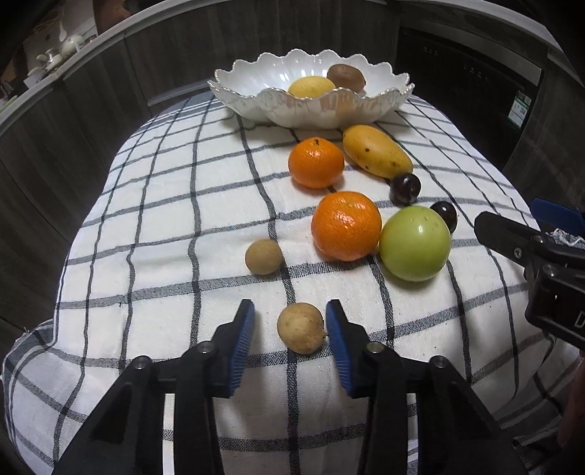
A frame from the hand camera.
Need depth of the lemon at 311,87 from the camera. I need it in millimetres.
209
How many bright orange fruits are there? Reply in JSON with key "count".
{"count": 2}
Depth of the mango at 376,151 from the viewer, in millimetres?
173
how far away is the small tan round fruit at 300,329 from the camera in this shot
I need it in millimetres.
101
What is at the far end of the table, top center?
A white scalloped bowl
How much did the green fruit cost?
I can't tell the green fruit's price from a photo.
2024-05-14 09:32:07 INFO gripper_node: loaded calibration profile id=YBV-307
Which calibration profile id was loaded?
The loaded calibration profile id was YBV-307.
